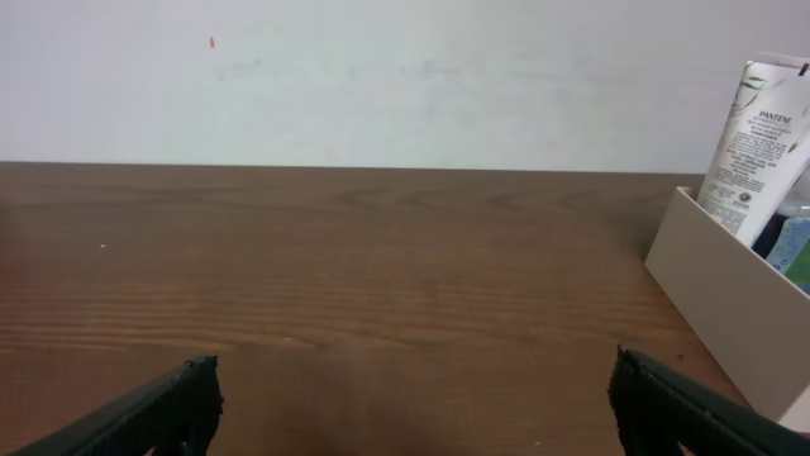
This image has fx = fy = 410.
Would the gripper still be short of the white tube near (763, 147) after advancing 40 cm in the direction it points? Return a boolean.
false
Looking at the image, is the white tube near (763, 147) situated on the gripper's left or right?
right
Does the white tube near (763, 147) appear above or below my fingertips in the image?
above
